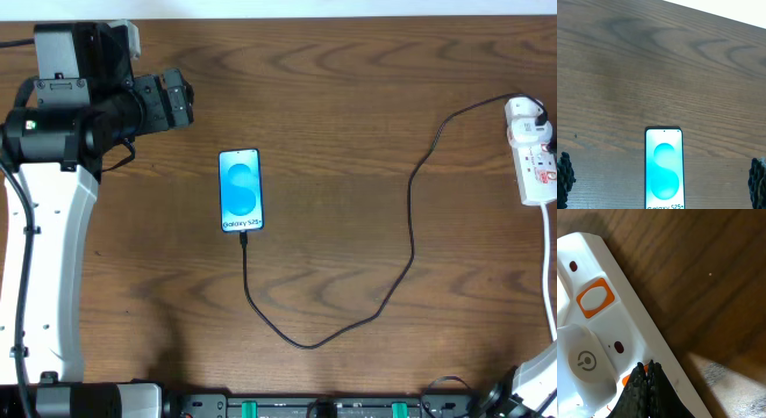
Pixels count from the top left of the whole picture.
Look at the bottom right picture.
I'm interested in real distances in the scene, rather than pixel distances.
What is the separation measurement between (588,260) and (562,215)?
0.216ft

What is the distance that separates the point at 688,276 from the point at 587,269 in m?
0.058

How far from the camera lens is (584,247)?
110 millimetres

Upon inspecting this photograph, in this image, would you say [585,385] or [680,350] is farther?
[680,350]

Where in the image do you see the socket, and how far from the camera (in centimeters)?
[631, 334], 10.5 centimeters

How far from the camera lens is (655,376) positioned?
0.263 ft

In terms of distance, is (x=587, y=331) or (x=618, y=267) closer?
(x=587, y=331)

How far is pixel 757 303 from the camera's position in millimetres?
93

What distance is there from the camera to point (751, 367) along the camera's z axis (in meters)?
0.098

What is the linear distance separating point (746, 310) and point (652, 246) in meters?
0.061

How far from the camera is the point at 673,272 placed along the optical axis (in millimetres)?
109

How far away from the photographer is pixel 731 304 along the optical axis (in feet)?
0.321

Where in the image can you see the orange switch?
(625,381)

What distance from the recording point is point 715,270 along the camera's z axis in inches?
3.89

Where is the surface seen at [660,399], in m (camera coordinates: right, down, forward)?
(0.000, 0.028, 0.065)

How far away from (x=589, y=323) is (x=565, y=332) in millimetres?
22

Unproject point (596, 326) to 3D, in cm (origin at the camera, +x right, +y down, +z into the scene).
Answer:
(-3.7, 0.8, 10.8)

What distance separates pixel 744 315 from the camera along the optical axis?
0.096 meters
